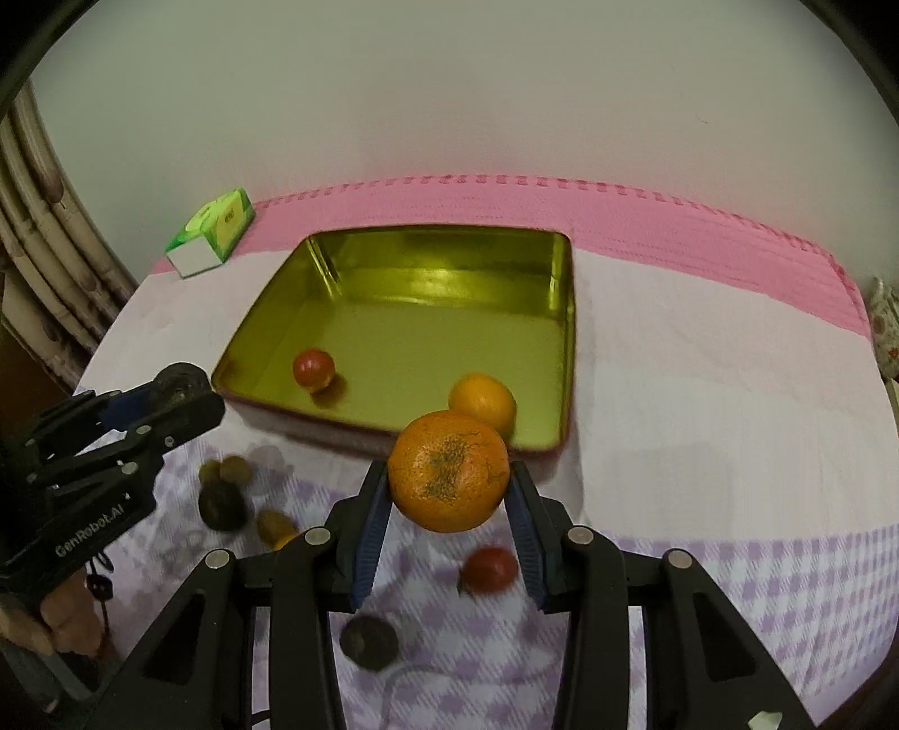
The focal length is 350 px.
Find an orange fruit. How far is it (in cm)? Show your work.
Location: (448, 465)
Endpoints: (395, 446), (501, 499)
Size in the image = sqrt((501 - 395)**2 + (499 - 446)**2) = 119 px
True size ~ 3.8 cm
Distance = focal length * true size / size in the image = 350 * 3.8 / 119 = 11.2 cm
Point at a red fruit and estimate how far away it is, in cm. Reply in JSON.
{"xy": [313, 366], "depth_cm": 23.0}
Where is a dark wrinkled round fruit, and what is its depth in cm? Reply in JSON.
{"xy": [369, 642], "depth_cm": 13.4}
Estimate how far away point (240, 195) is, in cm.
41.2
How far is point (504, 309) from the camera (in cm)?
26.6
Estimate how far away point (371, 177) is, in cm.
43.2
